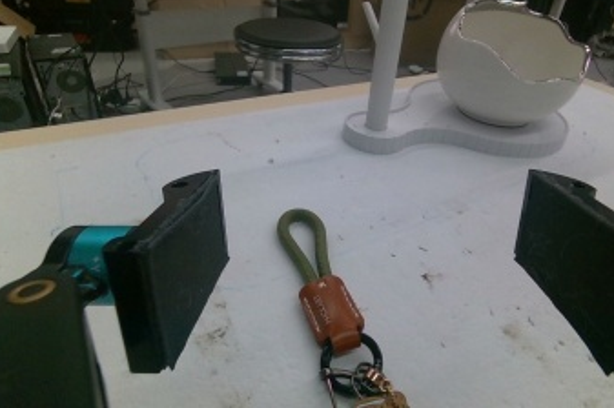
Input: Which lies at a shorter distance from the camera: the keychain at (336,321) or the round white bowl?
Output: The keychain is closest.
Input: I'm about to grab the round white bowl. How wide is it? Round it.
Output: Best guess: 13 centimetres.
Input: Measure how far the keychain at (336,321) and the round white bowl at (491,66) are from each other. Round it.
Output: About 26 centimetres, straight-line.
